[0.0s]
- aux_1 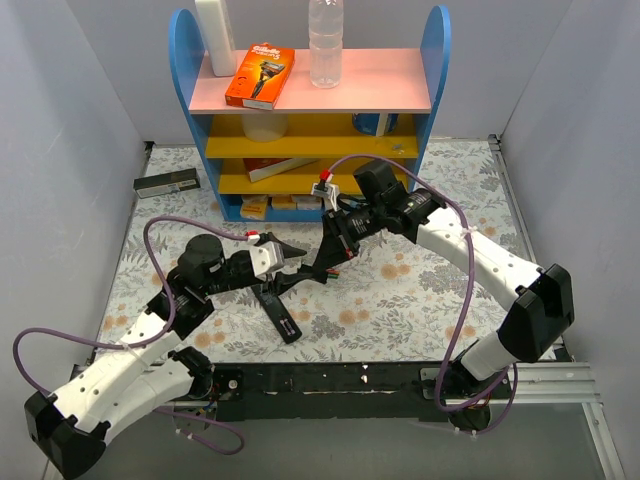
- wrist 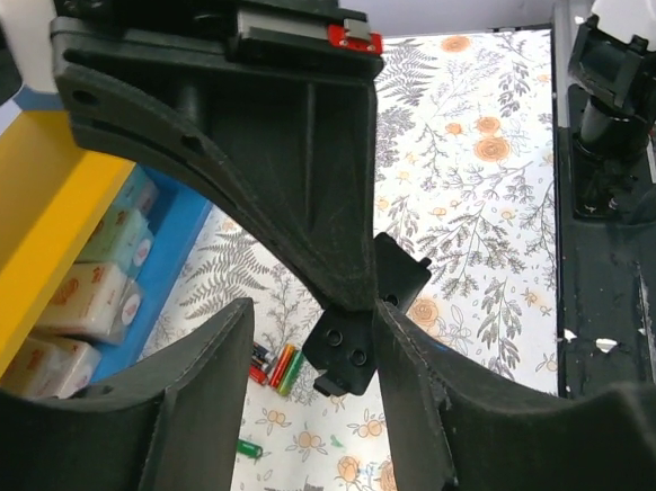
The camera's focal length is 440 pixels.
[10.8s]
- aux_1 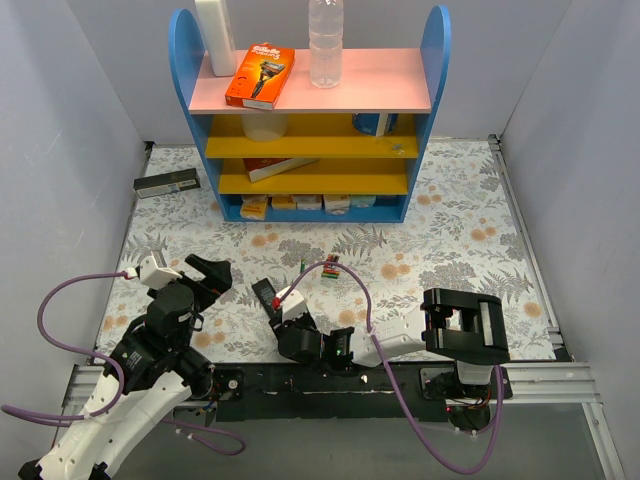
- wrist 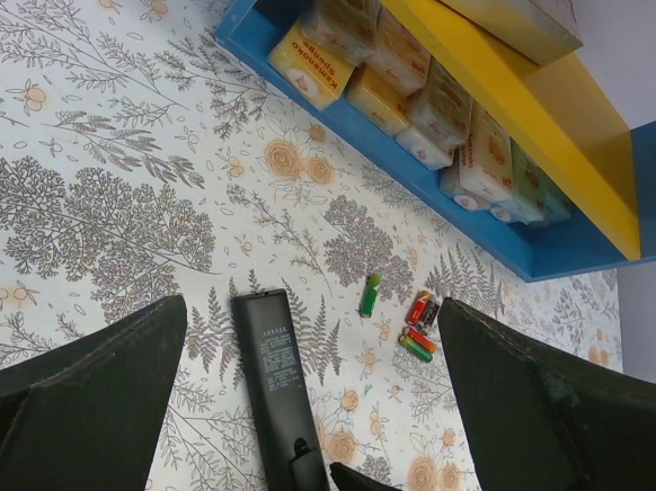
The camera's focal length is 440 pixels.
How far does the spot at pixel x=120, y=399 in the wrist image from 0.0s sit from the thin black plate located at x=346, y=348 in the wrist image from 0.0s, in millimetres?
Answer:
They're about 96 mm apart.
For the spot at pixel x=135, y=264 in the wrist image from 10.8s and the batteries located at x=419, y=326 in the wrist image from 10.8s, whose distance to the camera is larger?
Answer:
The batteries located at x=419, y=326 in the wrist image from 10.8s is further.
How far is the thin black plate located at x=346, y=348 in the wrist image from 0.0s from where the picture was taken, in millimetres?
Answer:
Roughly 153 mm.
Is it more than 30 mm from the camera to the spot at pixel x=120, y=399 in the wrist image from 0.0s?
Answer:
yes
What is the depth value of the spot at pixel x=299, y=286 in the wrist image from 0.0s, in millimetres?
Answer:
The depth is 461 mm.
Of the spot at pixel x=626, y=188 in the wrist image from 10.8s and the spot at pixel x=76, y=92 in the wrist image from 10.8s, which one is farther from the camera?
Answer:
It would be the spot at pixel x=626, y=188 in the wrist image from 10.8s.
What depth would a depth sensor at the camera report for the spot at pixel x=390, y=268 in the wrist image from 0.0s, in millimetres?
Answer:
167 mm or so.
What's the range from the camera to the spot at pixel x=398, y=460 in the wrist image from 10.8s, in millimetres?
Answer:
I'd say 401 mm.
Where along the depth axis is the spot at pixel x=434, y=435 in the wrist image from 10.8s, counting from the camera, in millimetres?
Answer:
I'd estimate 438 mm.
